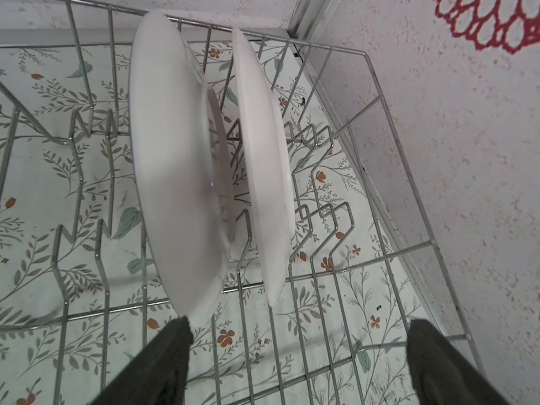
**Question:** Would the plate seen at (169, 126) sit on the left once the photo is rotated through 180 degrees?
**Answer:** no

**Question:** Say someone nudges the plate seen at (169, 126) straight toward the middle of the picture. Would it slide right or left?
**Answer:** right

